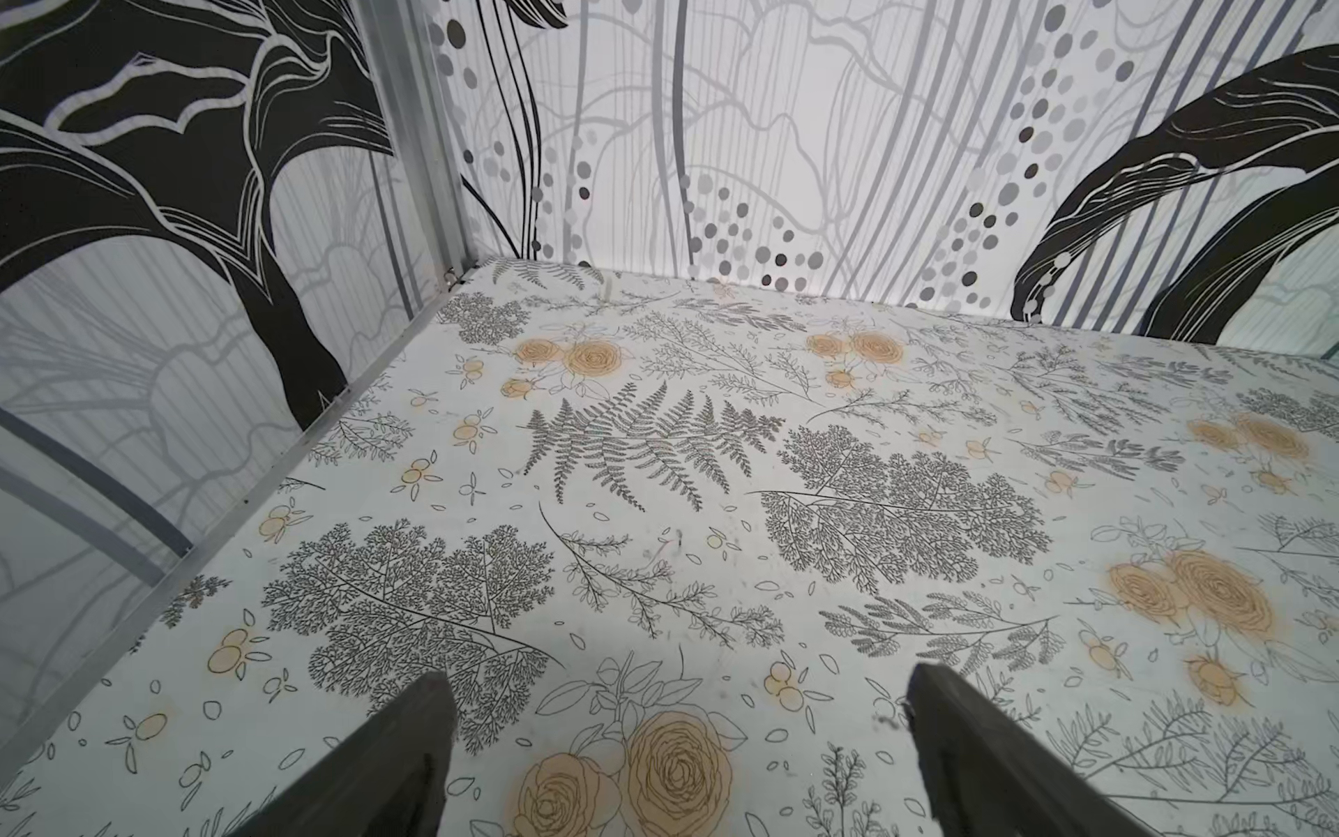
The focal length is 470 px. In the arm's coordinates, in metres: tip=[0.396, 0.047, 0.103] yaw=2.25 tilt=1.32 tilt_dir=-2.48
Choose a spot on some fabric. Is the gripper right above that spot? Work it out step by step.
Fabric: at (667, 503)
Spot straight below the gripper: (653, 813)
Gap right in the image ≈ 0.003 m
Gap up in the image ≈ 0.126 m
Image right, in the arm's axes = (cos(yaw), sin(yaw)) = (cos(2.25), sin(2.25)) = (-0.628, 0.778)
Image up, in the arm's axes = (-sin(yaw), cos(yaw)) = (-0.778, -0.628)
Move = gap right × image right + gap up × image up = 0.003 × (-0.628, 0.778) + 0.126 × (-0.778, -0.628) = (-0.100, -0.077) m
Goal = tip + move = (0.396, 0.047) + (-0.100, -0.077) = (0.296, -0.030) m
Length of the move = √((-0.100)² + (-0.077)²) = 0.126 m
Lined up (within 0.02 m)? 0.126 ≥ 0.02, so no
